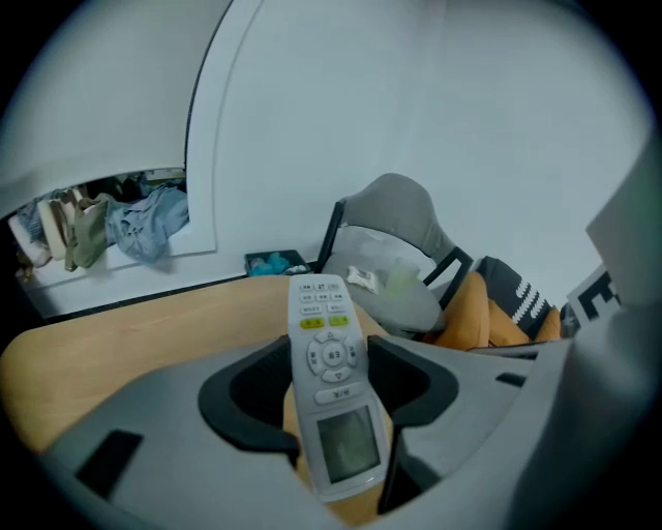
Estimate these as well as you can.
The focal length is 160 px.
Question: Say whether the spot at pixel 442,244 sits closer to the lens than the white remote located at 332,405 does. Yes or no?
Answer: No.

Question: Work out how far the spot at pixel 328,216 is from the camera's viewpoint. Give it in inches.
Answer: 35.7 in.

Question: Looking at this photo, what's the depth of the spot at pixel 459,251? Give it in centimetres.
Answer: 48.1 cm.

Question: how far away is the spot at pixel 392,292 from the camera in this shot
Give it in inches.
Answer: 17.7 in.

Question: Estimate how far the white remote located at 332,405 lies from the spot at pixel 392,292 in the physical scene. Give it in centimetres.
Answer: 42.2 cm.

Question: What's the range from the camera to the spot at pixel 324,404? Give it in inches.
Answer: 2.8 in.

